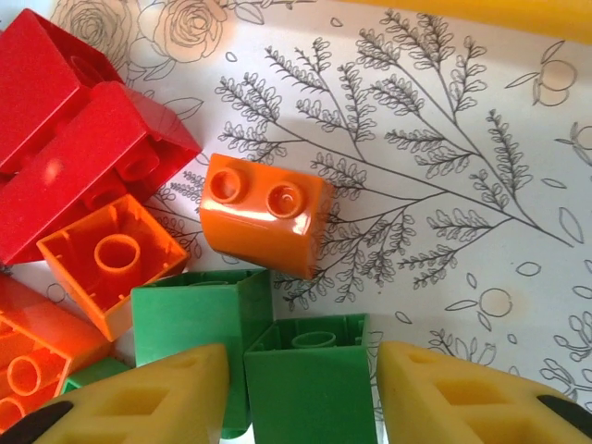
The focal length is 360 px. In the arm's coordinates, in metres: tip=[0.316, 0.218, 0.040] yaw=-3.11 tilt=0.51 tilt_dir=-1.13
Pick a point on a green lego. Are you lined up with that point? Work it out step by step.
Green lego: at (307, 364)
Going straight down, the gripper lands at: (303, 359)
Error right in the picture: about 0.002 m
Error up in the picture: about 0.000 m
Picture right, in the arm's axes = (cos(yaw), sin(yaw)) = (cos(-3.11), sin(-3.11)) = (-1.000, -0.032)
Picture up, in the arm's axes = (-sin(yaw), cos(yaw)) = (0.032, -1.000)
Move = error right * picture right + error up * picture up = 0.002 * (-1.000, -0.032) + 0.000 * (0.032, -1.000) = (-0.002, 0.000) m
Target = tip + move = (0.316, 0.218) + (-0.002, 0.000) = (0.314, 0.218) m
Length of the move = sqrt((-0.002)^2 + 0.000^2) = 0.002 m
Lined up (within 0.02 m)? 0.002 < 0.02, so yes
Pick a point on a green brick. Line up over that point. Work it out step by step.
Green brick: at (107, 367)
Going straight down, the gripper lands at: (303, 359)
Error right in the picture: about -0.076 m
Error up in the picture: about -0.015 m
Picture right, in the arm's axes = (cos(yaw), sin(yaw)) = (cos(-3.11), sin(-3.11)) = (-1.000, -0.032)
Picture up, in the arm's axes = (-sin(yaw), cos(yaw)) = (0.032, -1.000)
Move = error right * picture right + error up * picture up = -0.076 * (-1.000, -0.032) + (-0.015) * (0.032, -1.000) = (0.076, 0.017) m
Target = tip + move = (0.316, 0.218) + (0.076, 0.017) = (0.392, 0.235) m
Length of the move = sqrt(0.076^2 + 0.017^2) = 0.078 m
Lined up to begin with (within 0.02 m)? 0.078 >= 0.02, so no
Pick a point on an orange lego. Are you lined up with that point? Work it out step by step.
Orange lego: at (264, 213)
Going straight down, the gripper lands at: (303, 359)
Error right in the picture: about -0.010 m
Error up in the picture: about 0.037 m
Picture right, in the arm's axes = (cos(yaw), sin(yaw)) = (cos(-3.11), sin(-3.11)) = (-1.000, -0.032)
Picture up, in the arm's axes = (-sin(yaw), cos(yaw)) = (0.032, -1.000)
Move = error right * picture right + error up * picture up = -0.010 * (-1.000, -0.032) + 0.037 * (0.032, -1.000) = (0.011, -0.037) m
Target = tip + move = (0.316, 0.218) + (0.011, -0.037) = (0.327, 0.181) m
Length of the move = sqrt(0.011^2 + (-0.037)^2) = 0.039 m
Lined up (within 0.02 m)? 0.039 >= 0.02, so no
